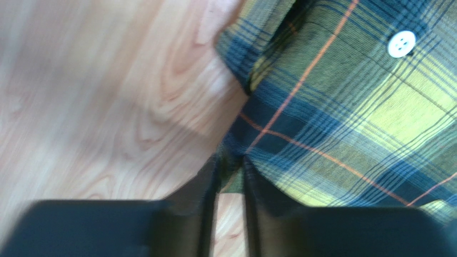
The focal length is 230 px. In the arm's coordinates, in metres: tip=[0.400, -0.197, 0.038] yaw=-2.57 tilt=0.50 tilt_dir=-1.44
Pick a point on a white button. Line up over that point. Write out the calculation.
White button: pixel (402, 42)
Where the gripper would land: (227, 153)
Offset right in the image: about 0.116 m
Offset up in the image: about 0.071 m
Image right, in the arm's axes = (cos(yaw), sin(yaw)) = (cos(-2.57), sin(-2.57)) = (-0.841, -0.541)
Image up, in the arm's axes = (-sin(yaw), cos(yaw)) = (0.541, -0.841)
Move = offset right * image right + offset up * image up = 0.116 * (-0.841, -0.541) + 0.071 * (0.541, -0.841) = (-0.059, -0.122) m
Goal = tip + move = (0.400, -0.197) + (-0.059, -0.122) = (0.341, -0.319) m
Distance to move = sqrt((-0.059)^2 + (-0.122)^2) = 0.136 m
Lined up already (within 0.02 m)? 0.136 >= 0.02, so no
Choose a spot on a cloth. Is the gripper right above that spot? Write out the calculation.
Cloth: pixel (343, 131)
Where the gripper would land: (227, 153)
Offset right in the image: about 0.089 m
Offset up in the image: about 0.008 m
Image right, in the arm's axes = (cos(yaw), sin(yaw)) = (cos(-2.57), sin(-2.57)) = (-0.841, -0.541)
Image up, in the arm's axes = (-sin(yaw), cos(yaw)) = (0.541, -0.841)
Move = offset right * image right + offset up * image up = 0.089 * (-0.841, -0.541) + 0.008 * (0.541, -0.841) = (-0.071, -0.055) m
Goal = tip + move = (0.400, -0.197) + (-0.071, -0.055) = (0.329, -0.252) m
Distance to move = sqrt((-0.071)^2 + (-0.055)^2) = 0.090 m
Lined up (within 0.02 m)? 0.090 >= 0.02, so no
